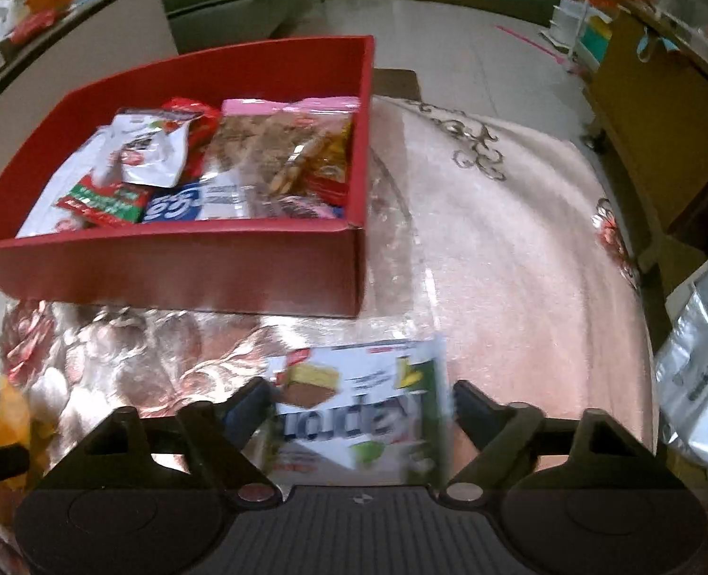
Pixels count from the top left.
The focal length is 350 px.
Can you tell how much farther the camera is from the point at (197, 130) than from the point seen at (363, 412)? Roughly 7.2 centimetres farther from the camera.
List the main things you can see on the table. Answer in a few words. Red box of snack packets, wafer packet, patterned tablecloth
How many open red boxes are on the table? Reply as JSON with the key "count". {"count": 1}
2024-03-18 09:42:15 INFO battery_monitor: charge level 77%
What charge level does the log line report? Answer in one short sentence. The log line reports a charge level of 77%.
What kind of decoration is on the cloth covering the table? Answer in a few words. Swirling floral pattern
